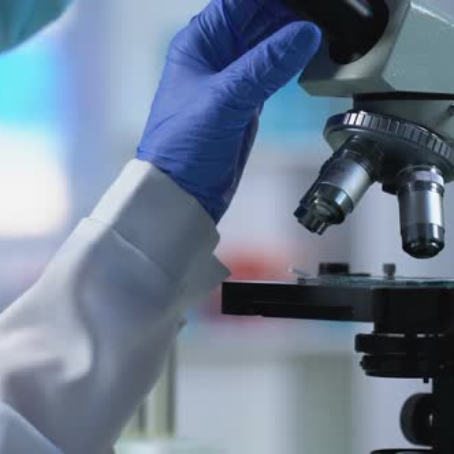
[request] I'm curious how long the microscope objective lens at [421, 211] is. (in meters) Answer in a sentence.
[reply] My estimate is 0.036 m.
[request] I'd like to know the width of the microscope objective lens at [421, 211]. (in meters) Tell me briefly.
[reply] roughly 0.016 m
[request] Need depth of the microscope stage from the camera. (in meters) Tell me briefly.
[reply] Maybe 0.613 m.
